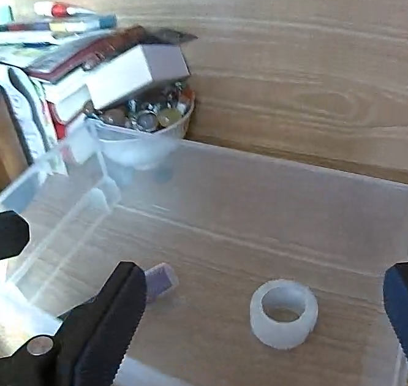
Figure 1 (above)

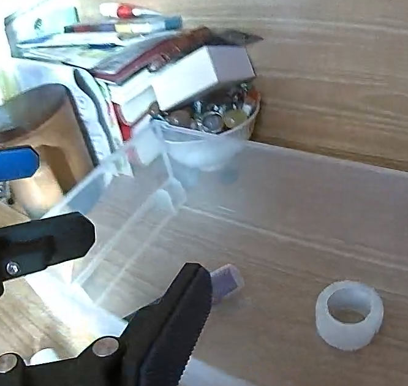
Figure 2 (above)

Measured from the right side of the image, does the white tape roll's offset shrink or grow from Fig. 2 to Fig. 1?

grow

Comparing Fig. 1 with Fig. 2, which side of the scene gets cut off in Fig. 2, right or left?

right

